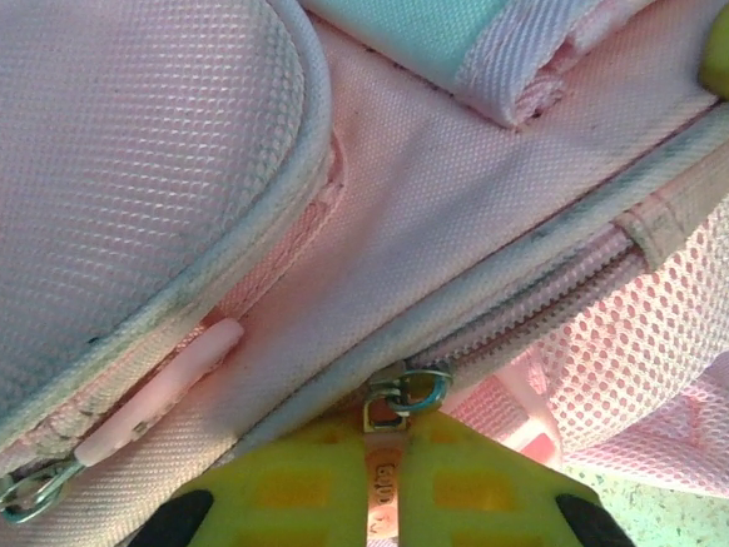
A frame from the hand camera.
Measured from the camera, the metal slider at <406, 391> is 0.086 m away.
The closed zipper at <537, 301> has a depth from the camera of 0.083 m.
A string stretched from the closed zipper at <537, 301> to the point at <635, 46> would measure 0.051 m.
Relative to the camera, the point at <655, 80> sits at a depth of 0.083 m.
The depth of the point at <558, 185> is 0.081 m.
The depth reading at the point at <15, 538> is 0.095 m.
